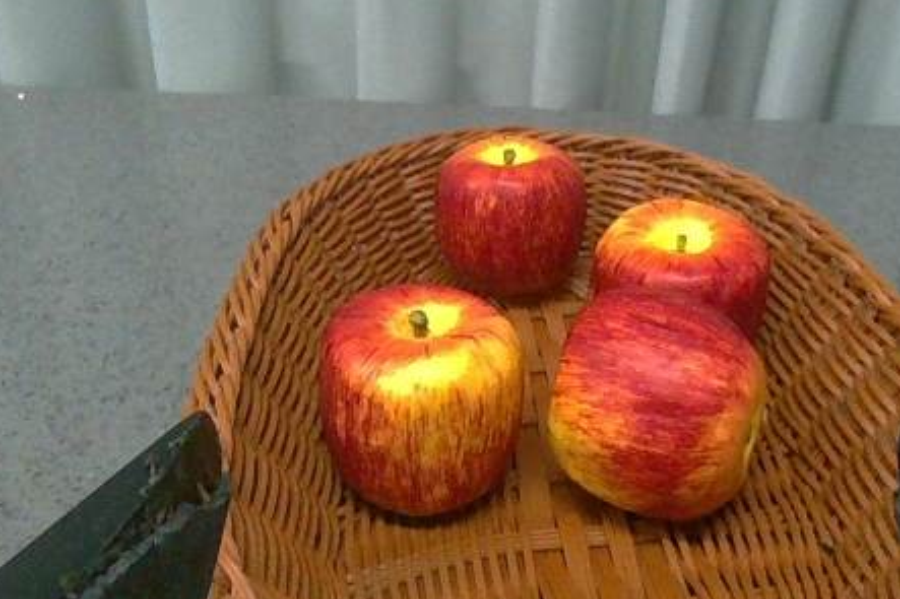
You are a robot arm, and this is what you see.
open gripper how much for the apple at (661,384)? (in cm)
around 6.2 cm
